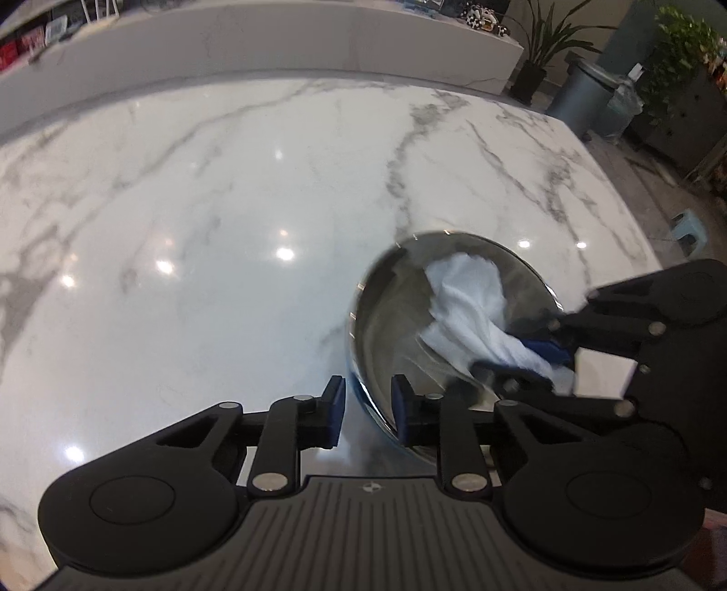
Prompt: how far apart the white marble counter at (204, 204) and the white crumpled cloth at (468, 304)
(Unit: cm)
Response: 21.2 centimetres.

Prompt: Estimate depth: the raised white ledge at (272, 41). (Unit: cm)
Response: 93.4 centimetres.

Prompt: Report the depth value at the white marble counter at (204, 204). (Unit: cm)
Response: 24.2 centimetres.

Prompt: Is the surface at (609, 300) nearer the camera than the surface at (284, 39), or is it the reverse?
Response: The surface at (609, 300).

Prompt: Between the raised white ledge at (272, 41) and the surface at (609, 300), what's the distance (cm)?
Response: 133.7 centimetres.

